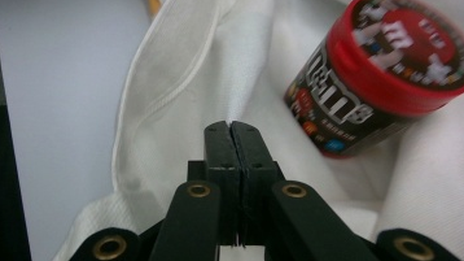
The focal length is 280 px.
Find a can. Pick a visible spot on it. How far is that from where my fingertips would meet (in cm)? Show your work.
Where the fingertips would meet: at (226, 143), depth ≈ 11.2 cm
Can: at (384, 74), depth ≈ 11.6 cm
Forward = object depth - fingertip depth = 11.6 - 11.2 = 0.4 cm
Right of the fingertips ≈ 6.6 cm
Down from the fingertips ≈ -2.8 cm
Distance = √(forward² + right² + down²) = √(0.4² + 6.6² + (-2.8)²) = 7.2 cm
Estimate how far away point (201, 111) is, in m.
0.164
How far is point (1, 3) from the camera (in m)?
0.196
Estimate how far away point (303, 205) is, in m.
0.066
